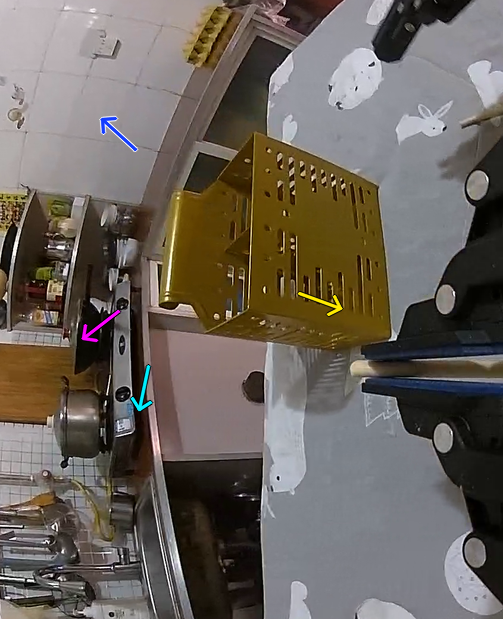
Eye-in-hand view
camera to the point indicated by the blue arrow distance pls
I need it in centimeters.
157.2 cm, roughly.

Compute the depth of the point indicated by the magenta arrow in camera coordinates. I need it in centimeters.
The depth is 135.0 cm.

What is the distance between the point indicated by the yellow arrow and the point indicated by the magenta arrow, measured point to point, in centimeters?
Roughly 131.3 cm in a straight line.

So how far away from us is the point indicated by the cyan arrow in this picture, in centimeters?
Estimated at 111.4 cm.

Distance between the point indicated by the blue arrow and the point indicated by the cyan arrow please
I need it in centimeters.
approx 142.4 cm

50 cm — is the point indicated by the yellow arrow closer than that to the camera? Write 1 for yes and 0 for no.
1

